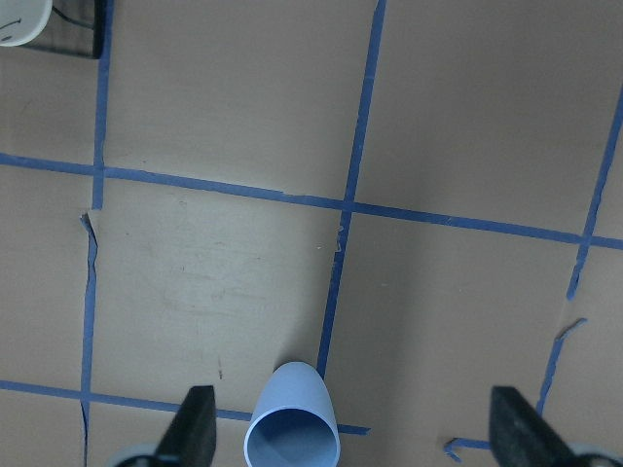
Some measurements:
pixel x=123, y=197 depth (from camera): 17.2 inches
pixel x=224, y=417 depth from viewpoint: 19.1 inches
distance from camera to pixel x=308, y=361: 18.6 inches
